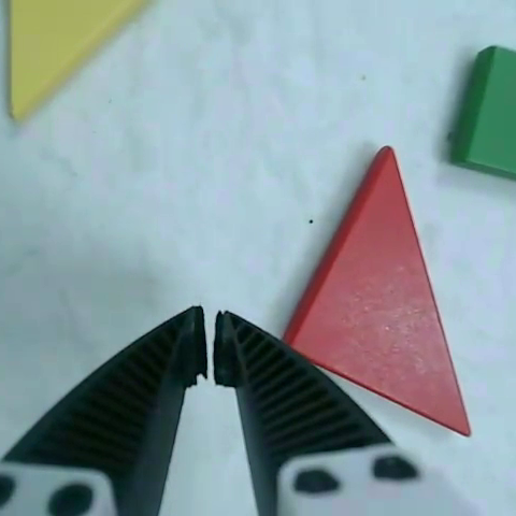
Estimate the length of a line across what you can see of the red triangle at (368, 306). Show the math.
Physical span ~ 4.4 cm
Opposite edges: (286, 330), (431, 289)
Span in pixels = sqrt((431 - 286)**2 + (330 - 289)**2) = 151 px
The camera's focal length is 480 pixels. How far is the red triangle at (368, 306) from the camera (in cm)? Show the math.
Distance from the camera = focal length * physical span / span in pixels = 480 * 4.4 / 151 = 14.0 cm
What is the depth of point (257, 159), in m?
0.14
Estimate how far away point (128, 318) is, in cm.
14.6
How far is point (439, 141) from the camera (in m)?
0.14
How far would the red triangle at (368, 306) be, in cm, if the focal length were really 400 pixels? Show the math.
Distance from the camera = focal length * physical span / span in pixels = 400 * 4.4 / 151 = 11.7 cm
